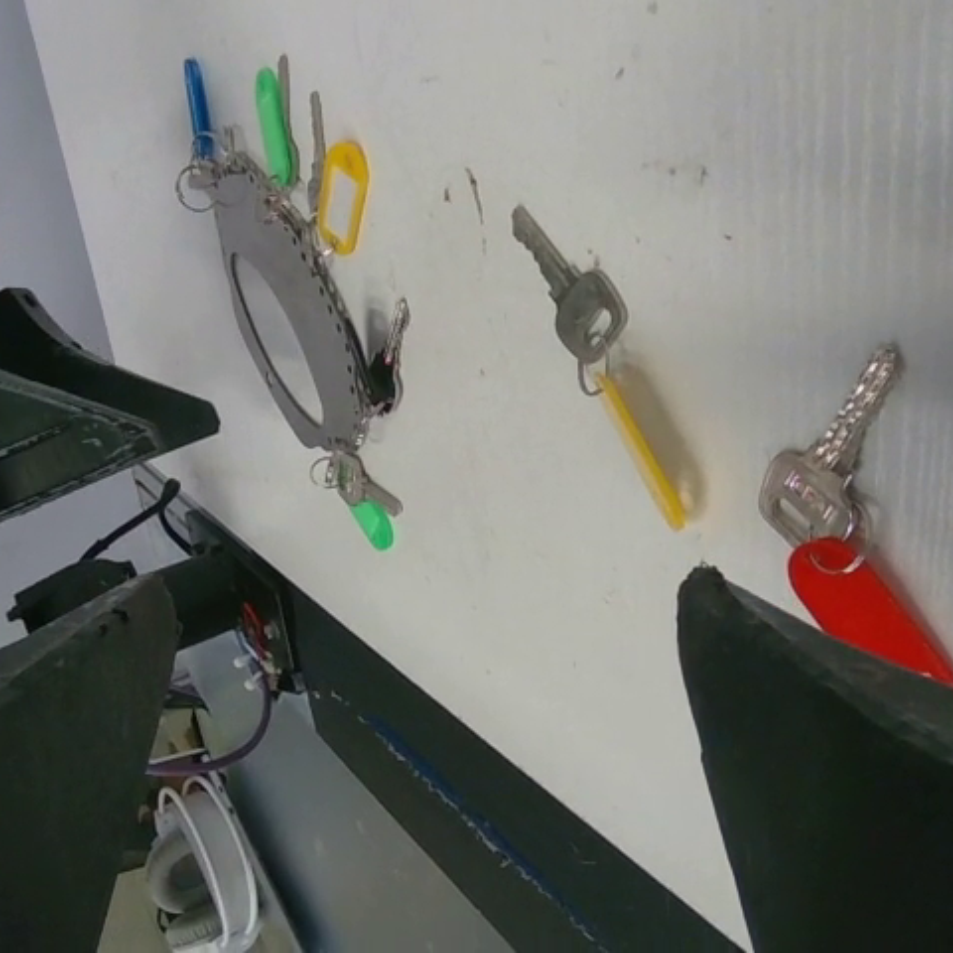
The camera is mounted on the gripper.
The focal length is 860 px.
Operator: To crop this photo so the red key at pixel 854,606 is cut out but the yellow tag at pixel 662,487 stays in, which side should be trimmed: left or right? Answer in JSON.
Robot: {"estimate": "right"}
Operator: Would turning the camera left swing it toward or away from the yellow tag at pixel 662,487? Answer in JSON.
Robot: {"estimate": "away from"}
